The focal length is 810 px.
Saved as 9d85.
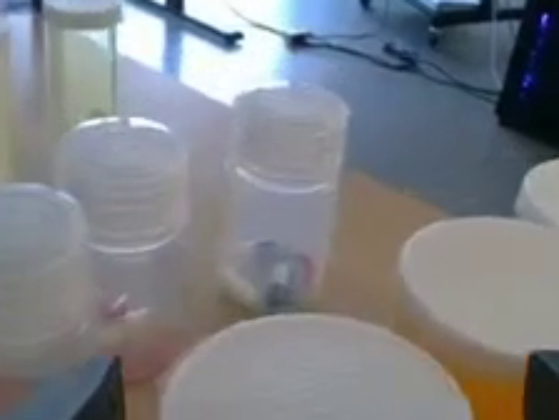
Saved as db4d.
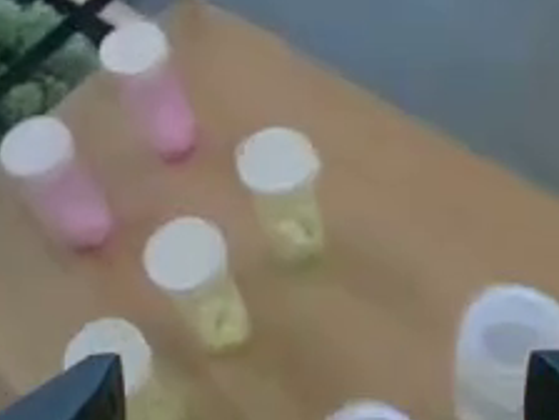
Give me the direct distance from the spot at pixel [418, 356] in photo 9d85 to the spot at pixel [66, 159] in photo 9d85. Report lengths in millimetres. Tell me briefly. About 98 mm apart.
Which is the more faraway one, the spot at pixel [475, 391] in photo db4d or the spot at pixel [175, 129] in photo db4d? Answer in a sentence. The spot at pixel [175, 129] in photo db4d is deeper.
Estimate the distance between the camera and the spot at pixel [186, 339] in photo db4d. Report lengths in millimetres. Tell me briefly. About 312 mm.
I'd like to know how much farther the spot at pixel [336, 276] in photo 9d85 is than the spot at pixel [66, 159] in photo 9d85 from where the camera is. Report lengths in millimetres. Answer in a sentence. It's 76 mm deeper.
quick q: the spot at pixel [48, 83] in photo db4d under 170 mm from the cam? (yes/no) No
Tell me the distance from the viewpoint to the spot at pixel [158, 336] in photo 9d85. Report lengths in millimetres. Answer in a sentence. That's 207 mm.
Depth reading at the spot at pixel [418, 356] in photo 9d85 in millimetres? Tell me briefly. Around 121 mm.
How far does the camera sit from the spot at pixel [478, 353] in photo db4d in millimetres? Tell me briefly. Somewhere near 229 mm.
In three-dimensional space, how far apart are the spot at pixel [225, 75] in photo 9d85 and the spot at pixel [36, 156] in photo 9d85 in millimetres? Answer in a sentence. That's roughly 2636 mm.
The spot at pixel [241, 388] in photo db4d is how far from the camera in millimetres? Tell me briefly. About 297 mm.
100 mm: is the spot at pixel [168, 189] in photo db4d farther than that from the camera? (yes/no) Yes
